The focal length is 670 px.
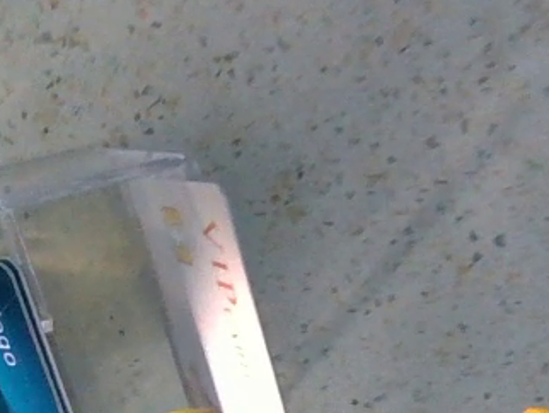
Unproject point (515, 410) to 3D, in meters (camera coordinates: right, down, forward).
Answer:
(0.079, 0.067, 0.212)

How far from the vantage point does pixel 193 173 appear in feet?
0.603

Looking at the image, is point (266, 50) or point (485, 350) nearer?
point (266, 50)

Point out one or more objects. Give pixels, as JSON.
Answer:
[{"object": "pinkish card", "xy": [229, 376]}]

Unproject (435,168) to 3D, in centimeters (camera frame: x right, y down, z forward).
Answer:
(4.8, -1.1, 19.3)

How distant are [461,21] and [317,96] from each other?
0.047 m

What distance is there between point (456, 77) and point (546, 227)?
0.185 feet

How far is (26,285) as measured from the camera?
0.125 metres

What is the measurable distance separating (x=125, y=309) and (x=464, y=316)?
0.100 metres

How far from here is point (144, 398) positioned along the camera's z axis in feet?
0.633

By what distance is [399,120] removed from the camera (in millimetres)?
189

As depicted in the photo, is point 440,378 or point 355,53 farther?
point 440,378

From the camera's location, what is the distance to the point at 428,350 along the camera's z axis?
203 millimetres

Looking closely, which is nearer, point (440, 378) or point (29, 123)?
point (29, 123)

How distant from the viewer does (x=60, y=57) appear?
175 millimetres

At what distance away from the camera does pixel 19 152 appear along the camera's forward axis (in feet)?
0.584

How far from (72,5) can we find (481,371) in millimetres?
159

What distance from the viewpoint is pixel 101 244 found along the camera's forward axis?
184 mm
